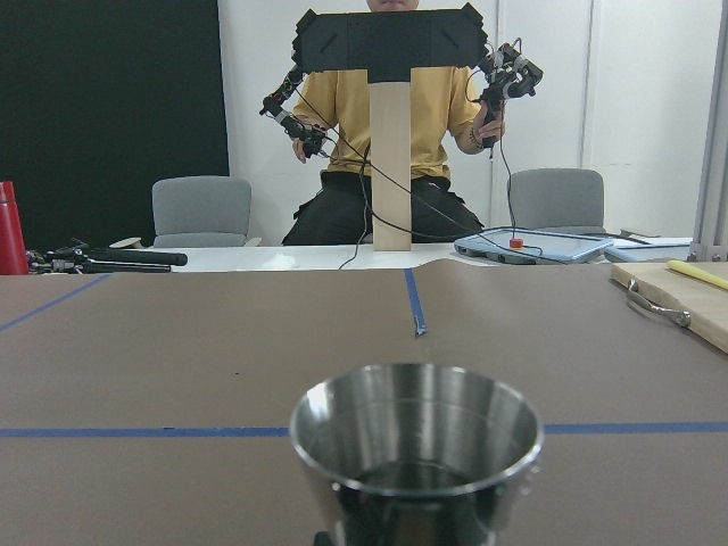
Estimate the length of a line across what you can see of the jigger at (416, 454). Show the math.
True span: about 4.4 cm
Edge pixels: (297, 454), (538, 454)
Apparent span = 538 - 297 = 241 px
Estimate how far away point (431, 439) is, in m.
0.134
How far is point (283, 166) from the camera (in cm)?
251.2
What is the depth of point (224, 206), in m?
2.290
